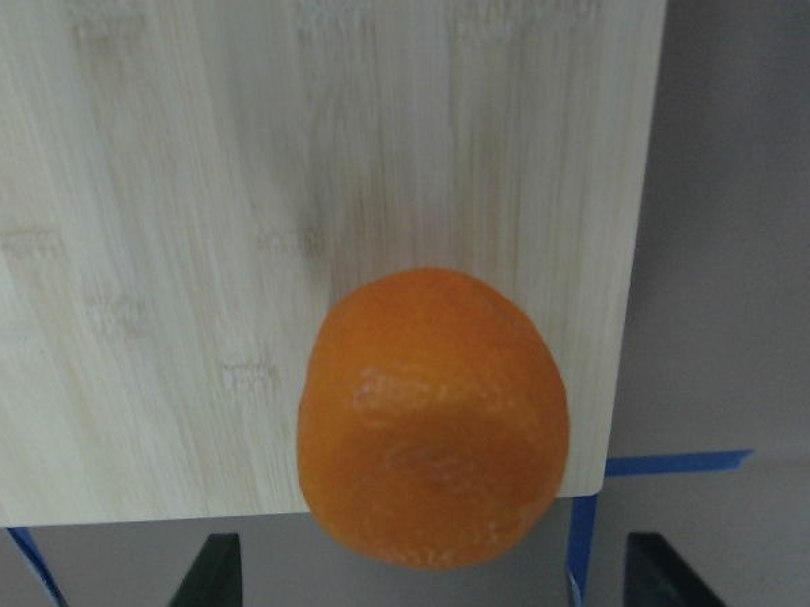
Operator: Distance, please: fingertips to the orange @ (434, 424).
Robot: My estimate: 0.047 meters.
